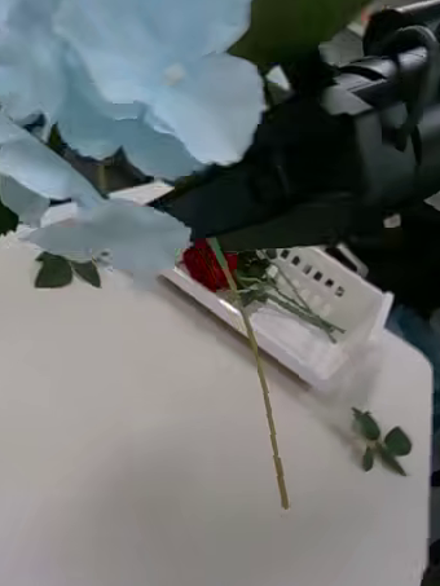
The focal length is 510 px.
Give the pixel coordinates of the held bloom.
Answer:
[118, 61]

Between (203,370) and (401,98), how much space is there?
49.3 centimetres

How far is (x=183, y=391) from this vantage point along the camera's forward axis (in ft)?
2.049

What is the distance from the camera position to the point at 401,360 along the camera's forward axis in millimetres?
1023

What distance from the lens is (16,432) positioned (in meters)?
0.459

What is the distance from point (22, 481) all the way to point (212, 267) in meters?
0.442

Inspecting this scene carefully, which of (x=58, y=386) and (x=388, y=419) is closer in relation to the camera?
(x=58, y=386)

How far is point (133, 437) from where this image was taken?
0.523 meters

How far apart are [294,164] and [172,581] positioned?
1.188ft

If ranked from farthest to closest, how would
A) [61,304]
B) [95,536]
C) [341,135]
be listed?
[61,304] > [95,536] > [341,135]

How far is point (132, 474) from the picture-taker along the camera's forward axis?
19.08 inches

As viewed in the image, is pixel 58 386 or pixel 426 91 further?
pixel 58 386

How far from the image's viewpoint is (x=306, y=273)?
3.208 feet

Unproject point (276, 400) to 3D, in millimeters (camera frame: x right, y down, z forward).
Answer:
(78, 151, 705)

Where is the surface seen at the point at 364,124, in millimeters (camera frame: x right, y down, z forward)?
(60, -70, 220)

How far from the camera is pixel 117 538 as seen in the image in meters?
0.421

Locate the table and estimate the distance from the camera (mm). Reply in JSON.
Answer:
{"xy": [79, 538], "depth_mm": 405}

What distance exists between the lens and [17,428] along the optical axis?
0.462m

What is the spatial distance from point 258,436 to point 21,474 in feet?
0.972
